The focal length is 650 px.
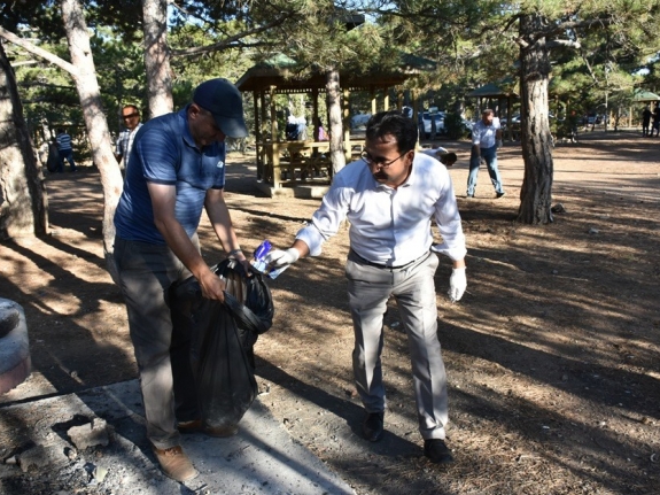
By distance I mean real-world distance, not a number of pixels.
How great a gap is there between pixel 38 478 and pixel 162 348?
2.63 ft

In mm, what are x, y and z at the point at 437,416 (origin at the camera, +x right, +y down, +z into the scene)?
(516, 809, 3144)

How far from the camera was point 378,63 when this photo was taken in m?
10.3

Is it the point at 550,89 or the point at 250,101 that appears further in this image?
the point at 250,101

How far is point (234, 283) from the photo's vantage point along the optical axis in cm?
311

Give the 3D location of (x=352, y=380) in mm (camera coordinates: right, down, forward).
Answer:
(146, 849, 4164)

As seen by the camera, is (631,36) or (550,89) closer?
(631,36)

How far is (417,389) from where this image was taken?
10.4 feet

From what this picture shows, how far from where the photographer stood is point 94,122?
5817mm

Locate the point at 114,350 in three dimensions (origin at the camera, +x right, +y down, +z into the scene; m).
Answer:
(-1.63, 0.78, 4.87)

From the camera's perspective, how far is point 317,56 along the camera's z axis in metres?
7.49

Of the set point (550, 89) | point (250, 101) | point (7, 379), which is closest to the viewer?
point (7, 379)

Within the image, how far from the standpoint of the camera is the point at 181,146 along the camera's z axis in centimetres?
275

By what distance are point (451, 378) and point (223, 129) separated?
2.31 meters

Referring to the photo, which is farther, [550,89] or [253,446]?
[550,89]

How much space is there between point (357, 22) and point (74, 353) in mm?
6114

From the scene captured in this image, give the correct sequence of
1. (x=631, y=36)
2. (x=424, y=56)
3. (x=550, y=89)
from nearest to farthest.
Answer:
1. (x=631, y=36)
2. (x=424, y=56)
3. (x=550, y=89)

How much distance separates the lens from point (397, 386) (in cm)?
408

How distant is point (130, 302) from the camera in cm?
287

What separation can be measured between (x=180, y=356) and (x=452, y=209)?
1516 mm

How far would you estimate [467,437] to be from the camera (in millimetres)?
3425

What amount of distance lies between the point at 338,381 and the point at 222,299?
1658mm

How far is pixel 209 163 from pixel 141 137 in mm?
339
